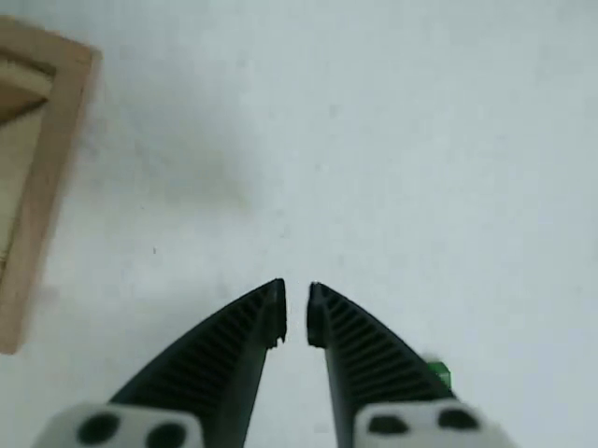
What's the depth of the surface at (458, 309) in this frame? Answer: About 0.185m
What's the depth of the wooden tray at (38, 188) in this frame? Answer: About 0.150m
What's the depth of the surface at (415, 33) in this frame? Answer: About 0.153m
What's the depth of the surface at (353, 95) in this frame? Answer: About 0.157m
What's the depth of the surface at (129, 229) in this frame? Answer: About 0.163m
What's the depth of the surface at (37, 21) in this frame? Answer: About 0.137m
